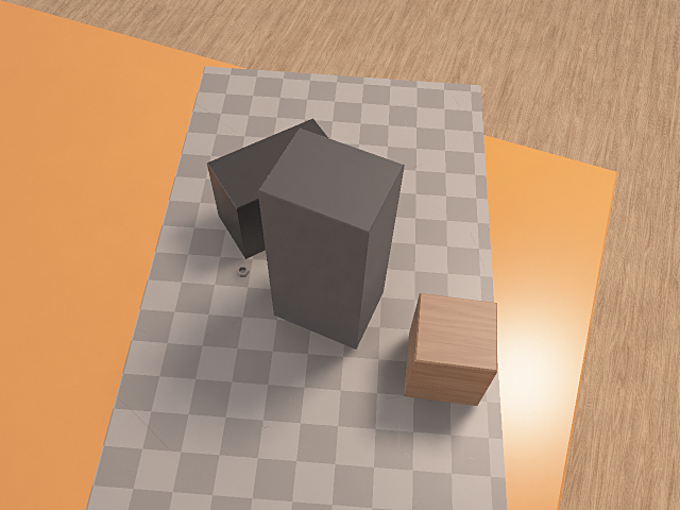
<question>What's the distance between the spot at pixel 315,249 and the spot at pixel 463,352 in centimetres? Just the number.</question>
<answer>13.4</answer>
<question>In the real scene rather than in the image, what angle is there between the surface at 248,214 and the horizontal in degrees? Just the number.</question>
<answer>90</answer>
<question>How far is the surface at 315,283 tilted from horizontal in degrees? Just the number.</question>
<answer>90</answer>
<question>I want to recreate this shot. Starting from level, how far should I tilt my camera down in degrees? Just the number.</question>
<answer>57</answer>
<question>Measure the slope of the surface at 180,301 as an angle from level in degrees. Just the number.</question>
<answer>0</answer>
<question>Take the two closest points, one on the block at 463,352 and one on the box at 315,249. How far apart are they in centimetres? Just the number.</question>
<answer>3.5</answer>
